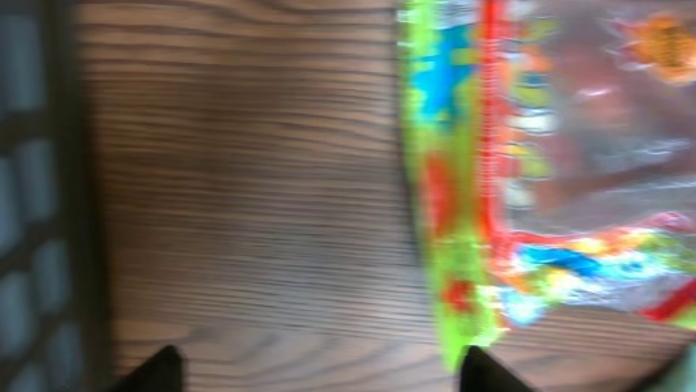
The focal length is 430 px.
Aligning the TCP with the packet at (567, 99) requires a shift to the right.
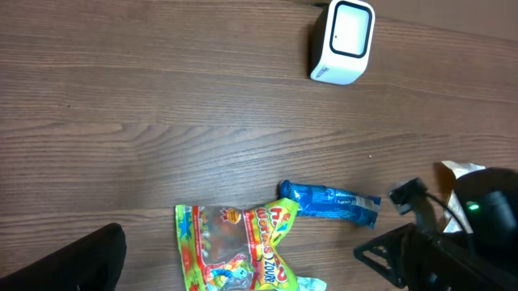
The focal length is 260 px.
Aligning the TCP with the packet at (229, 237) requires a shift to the left.
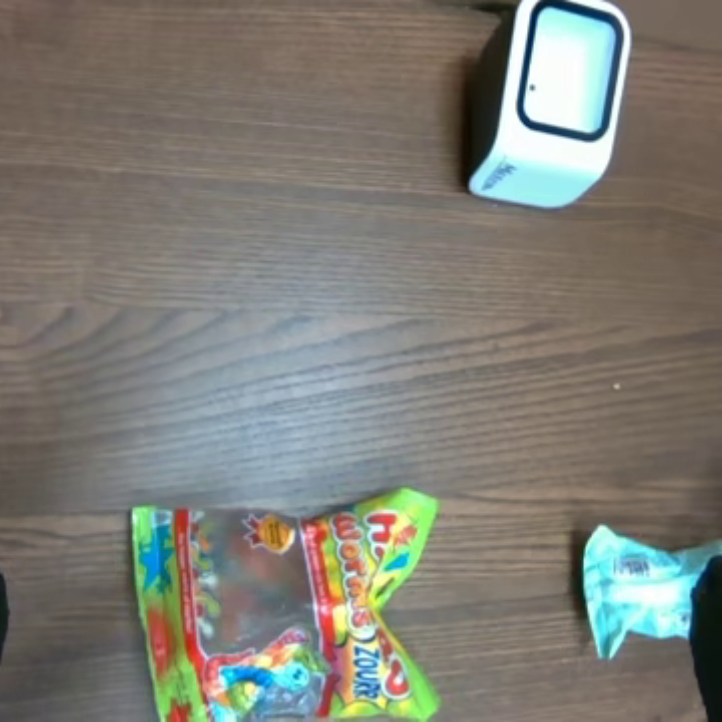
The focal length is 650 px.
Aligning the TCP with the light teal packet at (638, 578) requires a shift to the right.
